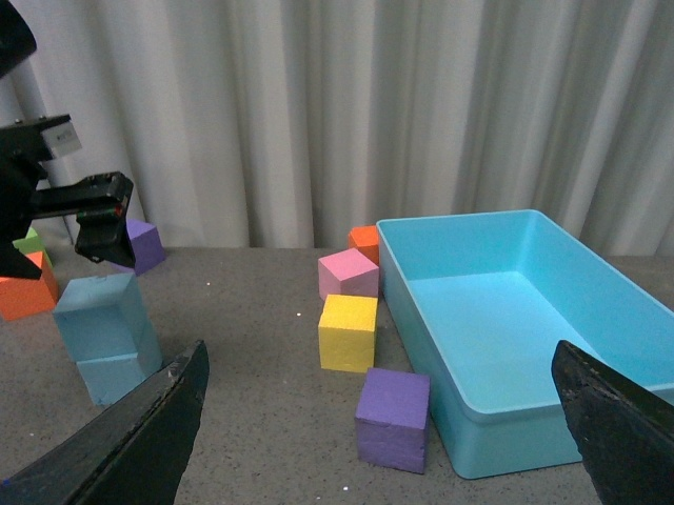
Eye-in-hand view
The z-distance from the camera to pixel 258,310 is 0.562 metres.
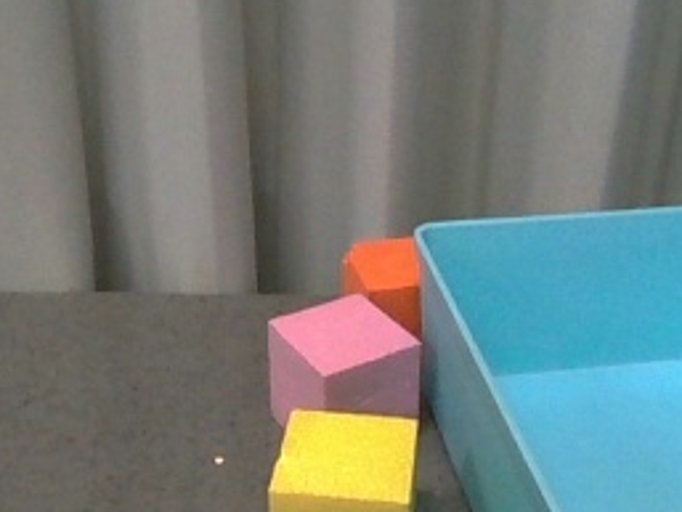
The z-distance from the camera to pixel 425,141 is 0.709 metres.
